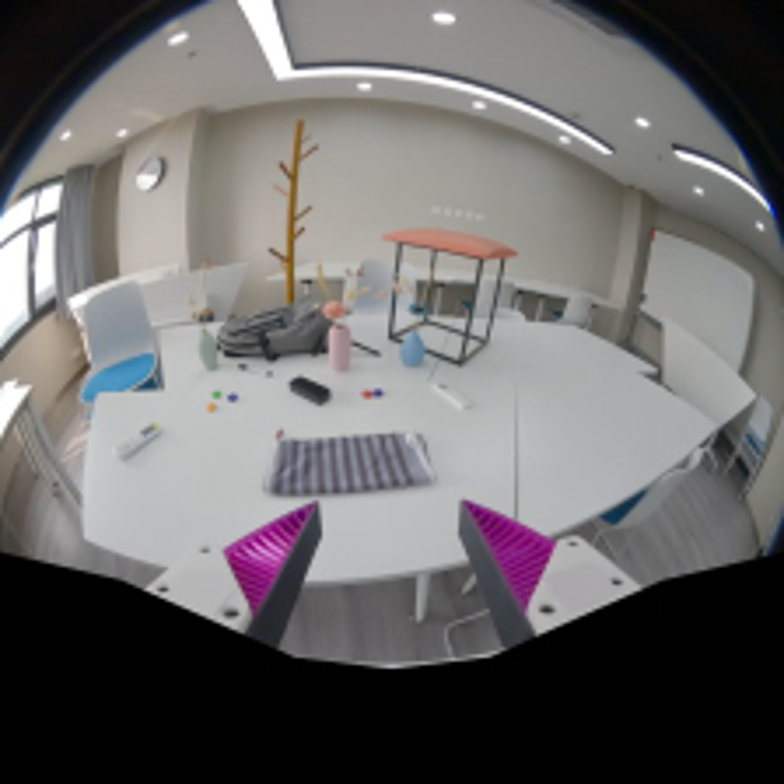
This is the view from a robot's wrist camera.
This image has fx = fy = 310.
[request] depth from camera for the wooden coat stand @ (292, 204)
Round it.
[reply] The camera is separated from the wooden coat stand @ (292, 204) by 130 cm.
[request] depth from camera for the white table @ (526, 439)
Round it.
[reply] The camera is separated from the white table @ (526, 439) by 80 cm.
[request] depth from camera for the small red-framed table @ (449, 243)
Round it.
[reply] The camera is separated from the small red-framed table @ (449, 243) by 90 cm.
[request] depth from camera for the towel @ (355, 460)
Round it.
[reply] The camera is separated from the towel @ (355, 460) by 67 cm.
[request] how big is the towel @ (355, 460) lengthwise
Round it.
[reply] The true length of the towel @ (355, 460), not its pixel size, is 35 cm.
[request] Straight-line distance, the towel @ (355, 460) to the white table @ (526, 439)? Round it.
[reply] The white table @ (526, 439) lies at a distance from the towel @ (355, 460) of about 48 cm.
